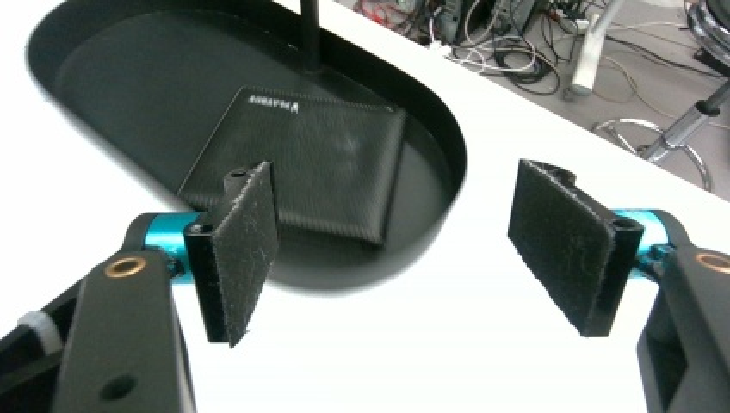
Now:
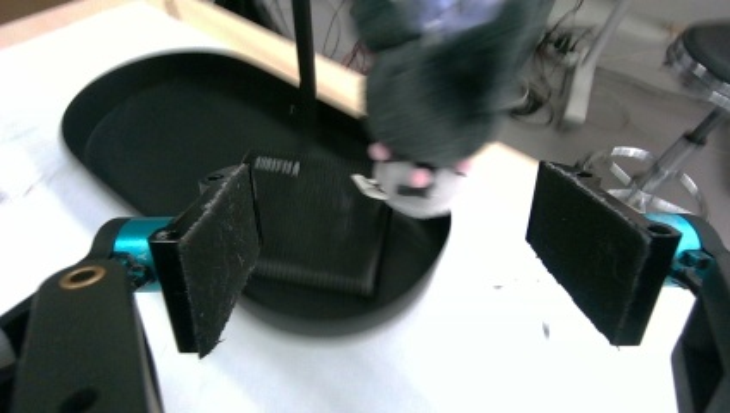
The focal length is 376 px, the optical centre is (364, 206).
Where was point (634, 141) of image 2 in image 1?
[640, 114]
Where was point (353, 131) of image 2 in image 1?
[358, 75]
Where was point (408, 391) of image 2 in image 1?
[417, 348]
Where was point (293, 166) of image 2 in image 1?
[291, 106]
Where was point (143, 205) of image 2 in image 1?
[126, 144]
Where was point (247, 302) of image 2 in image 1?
hidden
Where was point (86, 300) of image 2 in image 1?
on the gripper
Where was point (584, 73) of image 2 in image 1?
[593, 41]
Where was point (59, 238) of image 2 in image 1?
[27, 177]
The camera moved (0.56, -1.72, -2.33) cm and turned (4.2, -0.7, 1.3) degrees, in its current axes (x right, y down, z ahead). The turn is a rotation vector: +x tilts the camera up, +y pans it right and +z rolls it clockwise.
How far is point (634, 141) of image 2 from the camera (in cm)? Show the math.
Match in image 1: (640, 114)
Lens distortion: small
Without the rotation = (640, 114) rotated by (-4.2, 0.7, -1.3) degrees = (641, 136)
Shift in x = 641 - 634 = 7 px, too small to triangulate
Depth ≈ 136.2 cm
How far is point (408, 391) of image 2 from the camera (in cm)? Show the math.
Match in image 1: (417, 348)
Lens distortion: small
Without the rotation = (417, 348) rotated by (-4.2, 0.7, -1.3) degrees = (427, 379)
Shift in x = 427 - 408 = 19 px
Pixels from centre = 427 - 364 = 63 px
Depth = (focal length × move right - pixels from centre × move ahead) / shift = (376 × 0.56 - 63 × (-2.33)) / 19 = (210.56 - (-146.79)) / 19 = 357.35 / 19 = 18.8 cm
